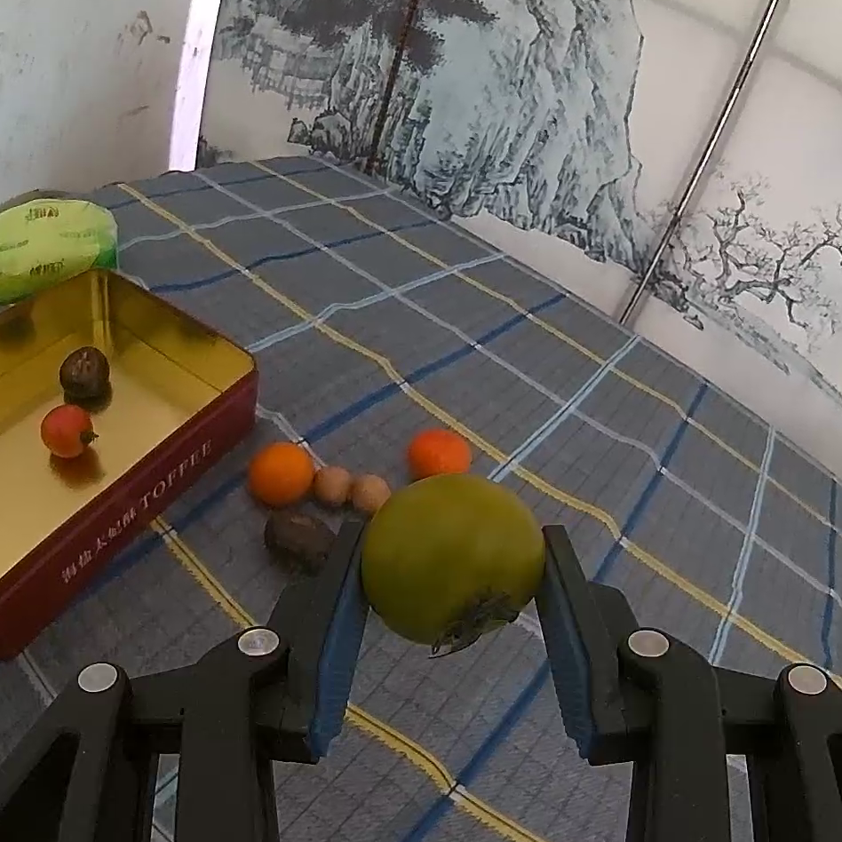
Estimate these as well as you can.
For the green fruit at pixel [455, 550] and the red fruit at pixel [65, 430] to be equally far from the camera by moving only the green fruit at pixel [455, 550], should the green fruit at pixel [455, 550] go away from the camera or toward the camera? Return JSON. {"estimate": "away from the camera"}
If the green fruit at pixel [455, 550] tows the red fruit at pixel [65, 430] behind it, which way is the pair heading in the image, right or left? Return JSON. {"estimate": "right"}
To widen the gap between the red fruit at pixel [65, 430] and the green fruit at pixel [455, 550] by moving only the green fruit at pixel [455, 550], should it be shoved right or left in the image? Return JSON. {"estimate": "right"}
